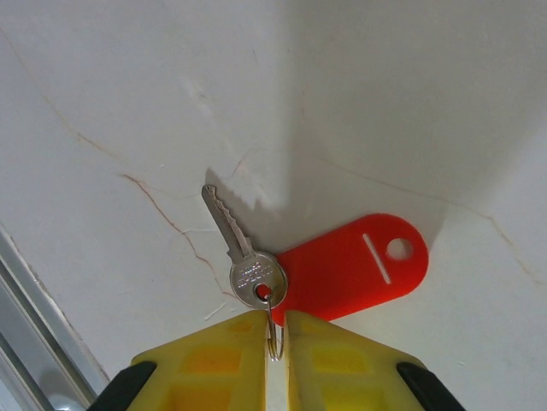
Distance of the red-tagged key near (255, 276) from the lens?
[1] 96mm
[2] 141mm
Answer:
1
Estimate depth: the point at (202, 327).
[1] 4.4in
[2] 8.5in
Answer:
1
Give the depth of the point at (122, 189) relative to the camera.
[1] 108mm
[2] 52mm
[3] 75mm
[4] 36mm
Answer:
1
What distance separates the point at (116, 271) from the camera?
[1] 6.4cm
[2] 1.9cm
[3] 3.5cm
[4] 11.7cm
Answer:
4
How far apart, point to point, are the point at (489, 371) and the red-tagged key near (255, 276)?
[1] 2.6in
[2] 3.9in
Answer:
1
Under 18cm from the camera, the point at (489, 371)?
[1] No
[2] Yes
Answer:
2
